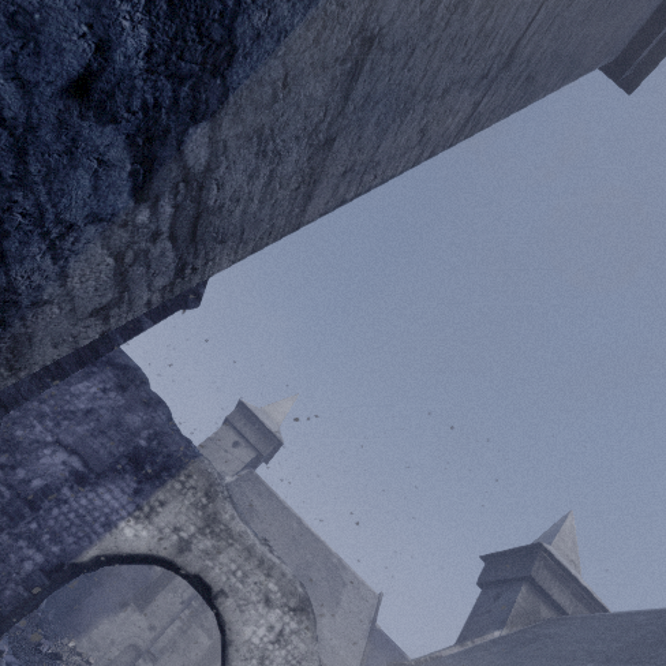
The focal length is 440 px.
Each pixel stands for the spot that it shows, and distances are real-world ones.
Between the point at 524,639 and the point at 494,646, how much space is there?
44.0 inches

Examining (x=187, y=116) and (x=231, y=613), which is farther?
(x=231, y=613)

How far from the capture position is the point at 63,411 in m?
7.07

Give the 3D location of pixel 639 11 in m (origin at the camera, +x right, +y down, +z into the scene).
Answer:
(4.82, -5.00, 7.27)

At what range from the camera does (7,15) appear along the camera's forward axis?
3.49ft

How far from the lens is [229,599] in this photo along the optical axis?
6025 millimetres

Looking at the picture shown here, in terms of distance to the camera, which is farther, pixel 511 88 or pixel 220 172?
pixel 511 88

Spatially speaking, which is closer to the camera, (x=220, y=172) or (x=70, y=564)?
(x=220, y=172)

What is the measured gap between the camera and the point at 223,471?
2769 cm

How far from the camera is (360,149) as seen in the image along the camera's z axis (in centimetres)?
298

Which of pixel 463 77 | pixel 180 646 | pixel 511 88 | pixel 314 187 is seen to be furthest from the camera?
pixel 180 646

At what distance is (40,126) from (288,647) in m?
6.82

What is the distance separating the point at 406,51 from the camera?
254 cm

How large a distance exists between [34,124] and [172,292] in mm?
1212

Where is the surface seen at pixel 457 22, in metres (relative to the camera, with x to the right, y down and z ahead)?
(0.75, -1.84, 2.78)

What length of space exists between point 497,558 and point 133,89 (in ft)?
82.7

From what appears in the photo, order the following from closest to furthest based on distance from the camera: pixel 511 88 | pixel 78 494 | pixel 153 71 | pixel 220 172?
pixel 153 71
pixel 220 172
pixel 511 88
pixel 78 494

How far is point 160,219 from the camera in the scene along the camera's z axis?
193 centimetres

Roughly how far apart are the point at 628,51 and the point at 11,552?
44.5 ft

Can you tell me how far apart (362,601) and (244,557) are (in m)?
24.7

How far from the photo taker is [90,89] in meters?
1.32

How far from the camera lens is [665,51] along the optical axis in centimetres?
973

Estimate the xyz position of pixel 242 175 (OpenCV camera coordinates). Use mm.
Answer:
(-433, -739, 2170)
